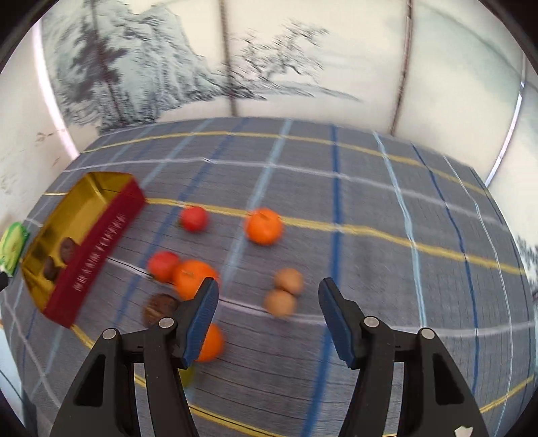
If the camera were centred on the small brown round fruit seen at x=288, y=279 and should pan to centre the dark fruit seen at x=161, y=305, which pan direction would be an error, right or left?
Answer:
Right
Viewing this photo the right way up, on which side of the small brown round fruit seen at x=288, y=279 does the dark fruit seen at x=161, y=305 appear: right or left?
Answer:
Left
